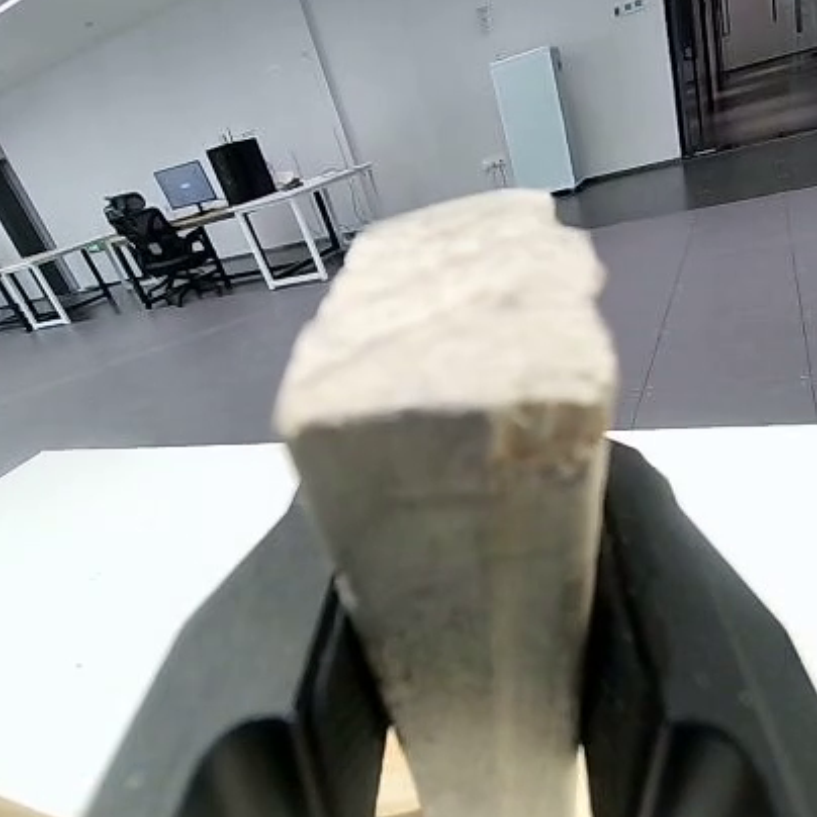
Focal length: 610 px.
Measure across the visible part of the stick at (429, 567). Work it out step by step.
Actual size: about 7.0 cm
Endpoints: (410, 767), (466, 200)
Apparent size = sqrt((466 - 410)^2 + (767 - 200)^2) = 570 px
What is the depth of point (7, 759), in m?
0.32
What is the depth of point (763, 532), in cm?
31.4
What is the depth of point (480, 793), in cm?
7.8
